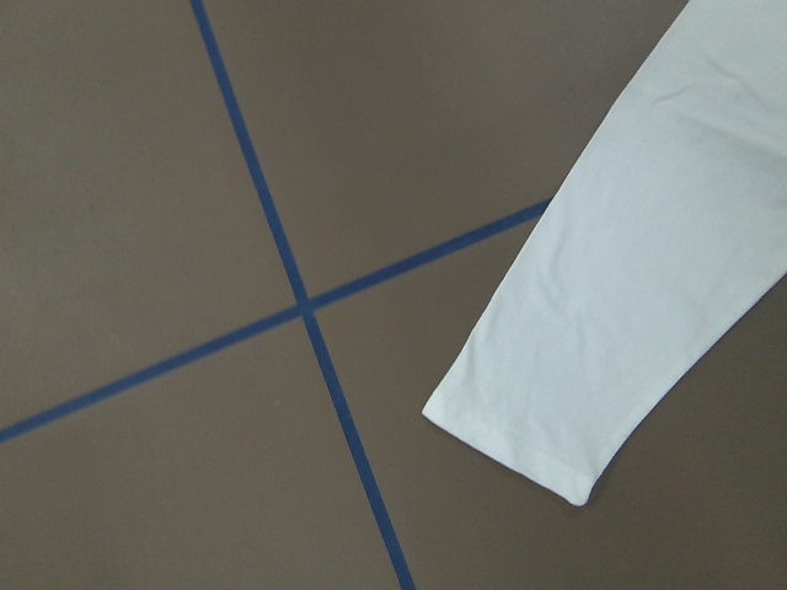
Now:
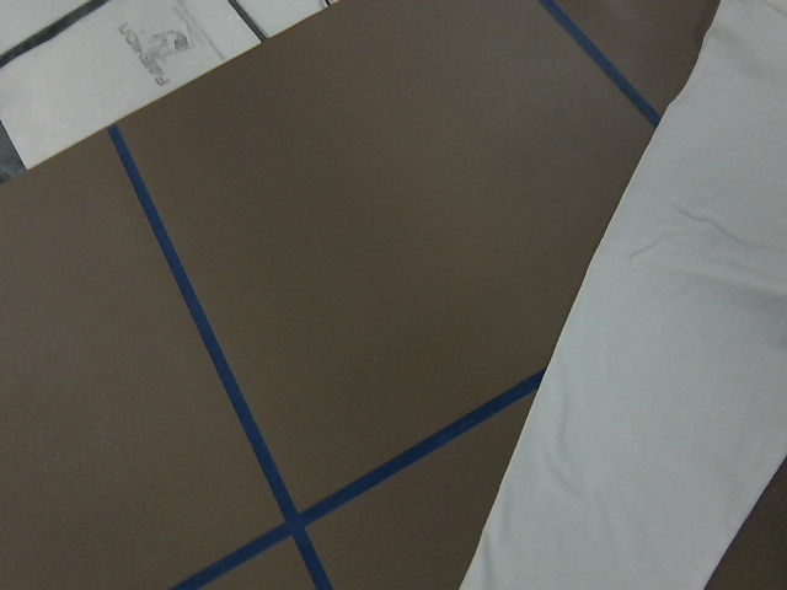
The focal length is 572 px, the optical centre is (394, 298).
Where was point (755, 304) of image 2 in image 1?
[762, 162]
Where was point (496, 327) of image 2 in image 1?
[512, 155]
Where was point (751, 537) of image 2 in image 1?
[707, 366]
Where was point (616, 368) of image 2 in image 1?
[618, 205]
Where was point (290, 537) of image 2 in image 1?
[300, 318]
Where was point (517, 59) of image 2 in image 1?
out of view
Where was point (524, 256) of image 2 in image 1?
[551, 89]
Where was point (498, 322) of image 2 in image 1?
[515, 151]
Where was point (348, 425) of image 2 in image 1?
[361, 229]
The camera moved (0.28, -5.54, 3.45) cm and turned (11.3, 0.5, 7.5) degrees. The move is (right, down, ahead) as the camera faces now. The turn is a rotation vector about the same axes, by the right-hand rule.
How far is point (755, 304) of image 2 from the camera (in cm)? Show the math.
Match in image 1: (762, 162)
Lens distortion: small
With the camera's turn undone = (762, 162) rotated by (-11.3, -0.5, -7.5) degrees = (730, 233)
Shift in y = 233 - 304 = -71 px
Pixels from centre = 233 - 298 = -65 px
Depth = (focal length * move down - pixels from centre * move ahead) / shift = (572 * (-5.54) - (-65) * 3.45) / (-71) = (-3168.88 - (-224.25)) / (-71) = -2944.63 / (-71) = 41.5 cm
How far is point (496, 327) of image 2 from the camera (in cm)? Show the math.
Match in image 1: (512, 155)
Lens distortion: small
With the camera's turn undone = (512, 155) rotated by (-11.3, -0.5, -7.5) degrees = (491, 257)
Shift in y = 257 - 327 = -70 px
Pixels from centre = 257 - 298 = -41 px
Depth = (focal length * move down - pixels from centre * move ahead) / shift = (572 * (-5.54) - (-41) * 3.45) / (-70) = (-3168.88 - (-141.45)) / (-70) = -3027.43 / (-70) = 43.2 cm
